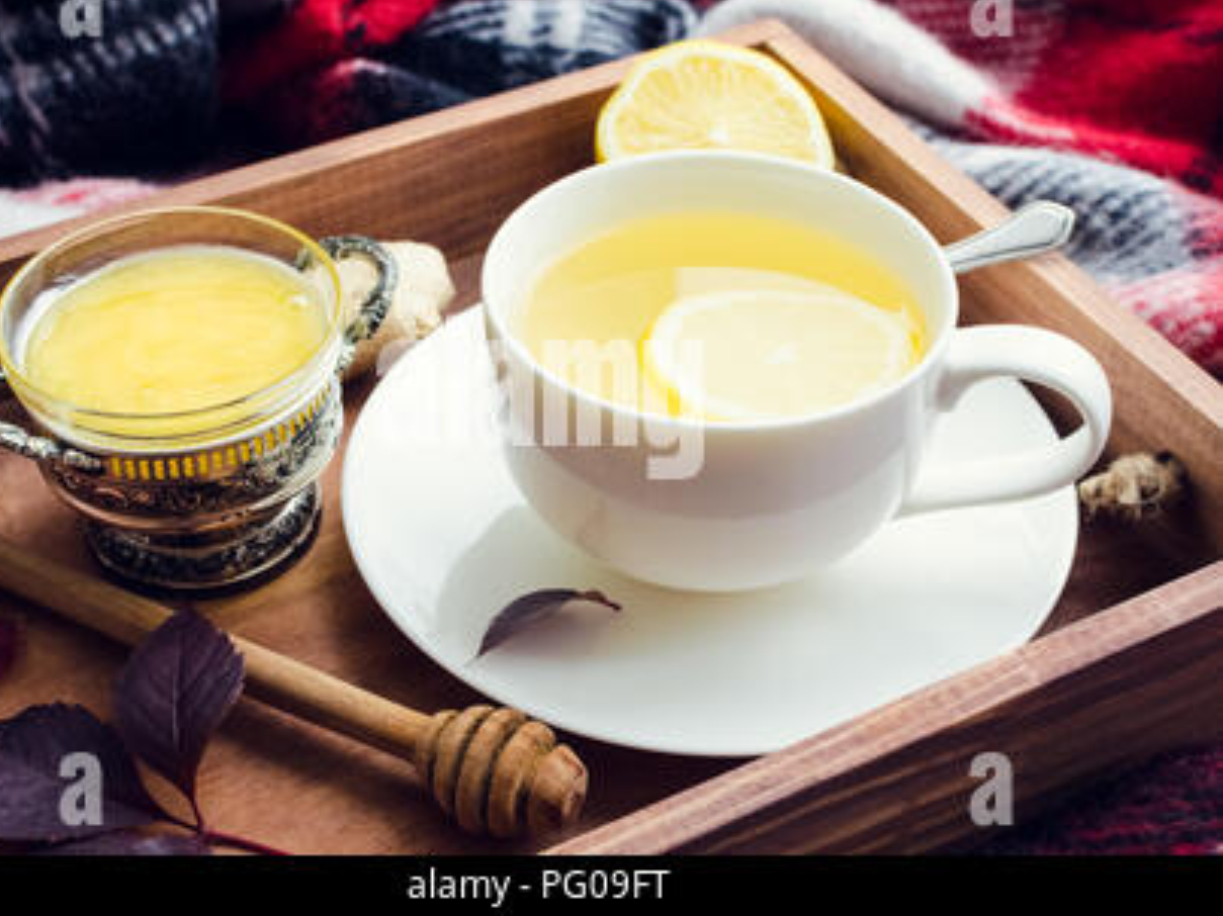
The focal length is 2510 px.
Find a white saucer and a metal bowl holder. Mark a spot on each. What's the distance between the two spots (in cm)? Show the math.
White saucer: at (684, 638), depth ~ 52.5 cm
Metal bowl holder: at (195, 486), depth ~ 53.2 cm
Gap across the image ~ 10.8 cm
Depth gap = 53.2 - 52.5 = 0.7 cm
Total distance = sqrt(gap across the image**2 + depth gap**2) = sqrt(10.8**2 + 0.7**2) = 10.8 cm
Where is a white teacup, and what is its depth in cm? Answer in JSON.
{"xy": [757, 462], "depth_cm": 48.9}
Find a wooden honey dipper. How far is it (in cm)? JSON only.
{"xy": [444, 747], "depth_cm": 49.7}
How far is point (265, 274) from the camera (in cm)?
57.1
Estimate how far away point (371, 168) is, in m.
0.635
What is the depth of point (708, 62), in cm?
65.6
